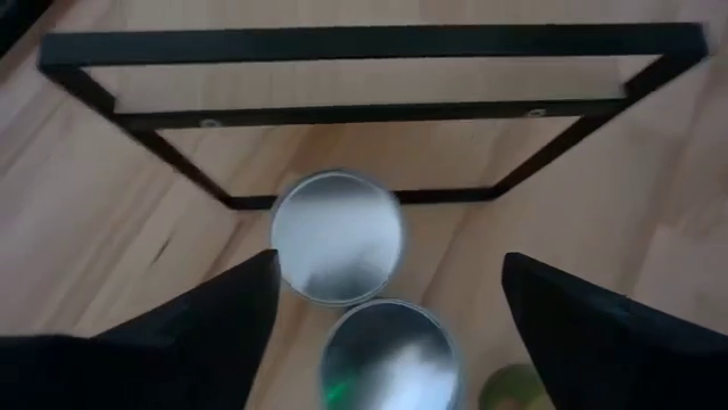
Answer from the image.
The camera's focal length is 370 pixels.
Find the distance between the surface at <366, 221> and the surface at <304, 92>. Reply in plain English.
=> Measured point to point, the surface at <366, 221> and the surface at <304, 92> are 72 millimetres apart.
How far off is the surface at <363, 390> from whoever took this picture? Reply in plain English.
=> Seen from the camera, the surface at <363, 390> lies at a depth of 168 millimetres.
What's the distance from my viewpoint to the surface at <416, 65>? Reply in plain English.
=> In this image, the depth of the surface at <416, 65> is roughly 146 millimetres.
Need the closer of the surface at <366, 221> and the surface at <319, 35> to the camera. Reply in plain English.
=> Between the surface at <366, 221> and the surface at <319, 35>, the lens is nearest to the surface at <319, 35>.
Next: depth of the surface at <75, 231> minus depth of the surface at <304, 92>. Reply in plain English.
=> Relative to the surface at <304, 92>, the surface at <75, 231> is further back by 128 millimetres.
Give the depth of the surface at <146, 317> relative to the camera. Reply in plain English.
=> Looking through the camera, the surface at <146, 317> is about 66 millimetres away.
